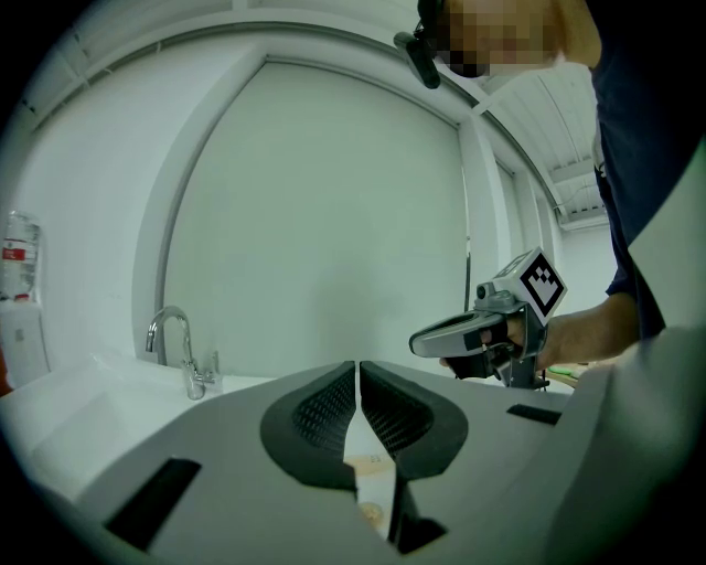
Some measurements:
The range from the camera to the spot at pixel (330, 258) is 24.6 in.
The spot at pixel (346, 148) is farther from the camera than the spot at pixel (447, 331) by 19.9 in.
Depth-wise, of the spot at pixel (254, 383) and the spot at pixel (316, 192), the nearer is the spot at pixel (254, 383).
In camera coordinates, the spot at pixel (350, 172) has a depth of 25.9 in.
